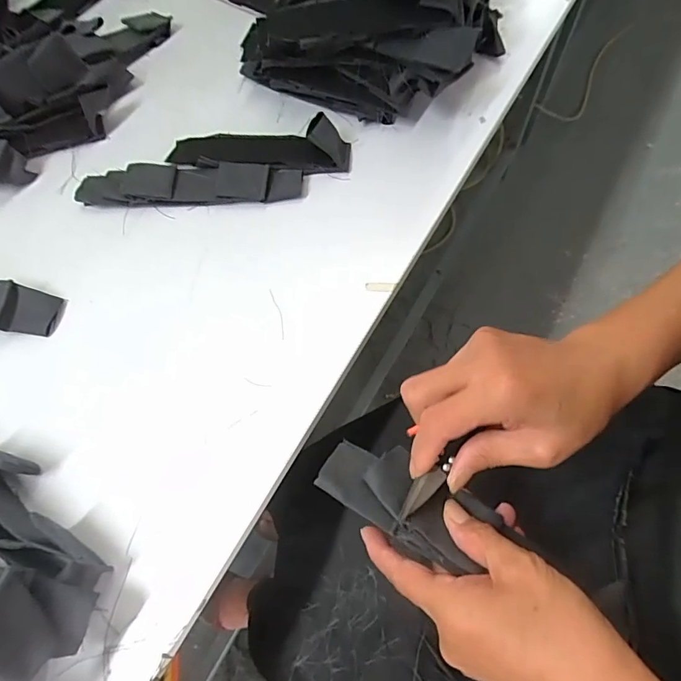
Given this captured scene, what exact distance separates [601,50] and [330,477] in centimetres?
198.3

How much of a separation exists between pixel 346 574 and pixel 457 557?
24.4 centimetres

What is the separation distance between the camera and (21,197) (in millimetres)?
516

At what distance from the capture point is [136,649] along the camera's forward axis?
30.5 centimetres

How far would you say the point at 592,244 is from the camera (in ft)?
4.413

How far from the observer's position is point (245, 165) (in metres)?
0.488

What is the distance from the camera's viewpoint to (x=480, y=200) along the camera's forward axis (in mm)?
1357

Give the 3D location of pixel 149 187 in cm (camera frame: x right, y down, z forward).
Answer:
(-20.1, -16.0, 47.6)

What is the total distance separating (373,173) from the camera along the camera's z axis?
1.684 ft

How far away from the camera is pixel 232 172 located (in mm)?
487

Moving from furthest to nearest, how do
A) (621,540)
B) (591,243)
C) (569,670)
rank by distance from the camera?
(591,243) → (621,540) → (569,670)

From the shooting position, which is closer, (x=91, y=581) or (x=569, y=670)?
(x=569, y=670)

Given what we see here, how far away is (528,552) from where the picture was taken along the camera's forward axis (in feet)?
0.727

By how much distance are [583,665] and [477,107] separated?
528 millimetres

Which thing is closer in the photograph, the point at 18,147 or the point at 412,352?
the point at 18,147

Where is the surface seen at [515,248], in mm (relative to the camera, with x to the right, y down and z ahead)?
(514, -271, 1337)

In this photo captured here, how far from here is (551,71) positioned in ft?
4.293

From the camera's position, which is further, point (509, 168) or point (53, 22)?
point (509, 168)

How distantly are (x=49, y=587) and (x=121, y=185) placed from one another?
1.233 ft

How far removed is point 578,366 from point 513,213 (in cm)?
124.9

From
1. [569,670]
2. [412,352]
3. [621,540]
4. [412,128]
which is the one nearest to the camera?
[569,670]

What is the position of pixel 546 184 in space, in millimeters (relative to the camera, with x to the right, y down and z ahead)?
(627, -474, 1381)
